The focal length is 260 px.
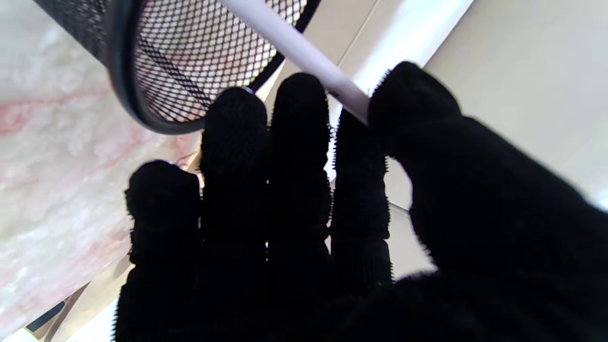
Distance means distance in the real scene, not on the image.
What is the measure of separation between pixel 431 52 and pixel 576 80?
132 mm

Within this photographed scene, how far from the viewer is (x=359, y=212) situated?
108mm

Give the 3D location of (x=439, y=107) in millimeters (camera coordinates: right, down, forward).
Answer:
(39, -17, 69)

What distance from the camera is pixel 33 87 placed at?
0.485 feet

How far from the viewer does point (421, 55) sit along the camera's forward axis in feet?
0.86

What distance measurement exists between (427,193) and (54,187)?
290mm

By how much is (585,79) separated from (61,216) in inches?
20.48

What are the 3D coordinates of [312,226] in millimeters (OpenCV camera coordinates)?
(7, 22, 100)

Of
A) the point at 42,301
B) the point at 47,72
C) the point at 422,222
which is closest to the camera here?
the point at 422,222

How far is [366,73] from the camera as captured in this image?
0.28 m

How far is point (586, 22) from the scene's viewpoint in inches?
8.95

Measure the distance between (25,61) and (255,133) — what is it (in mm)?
146

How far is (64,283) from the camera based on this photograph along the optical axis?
1.225ft

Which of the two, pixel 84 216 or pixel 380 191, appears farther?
pixel 84 216

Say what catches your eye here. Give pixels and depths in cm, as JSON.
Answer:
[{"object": "white brush", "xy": [297, 47], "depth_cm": 8.8}]

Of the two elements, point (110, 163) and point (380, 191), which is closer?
point (380, 191)

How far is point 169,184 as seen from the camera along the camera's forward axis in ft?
0.27

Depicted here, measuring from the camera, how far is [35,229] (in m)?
0.24
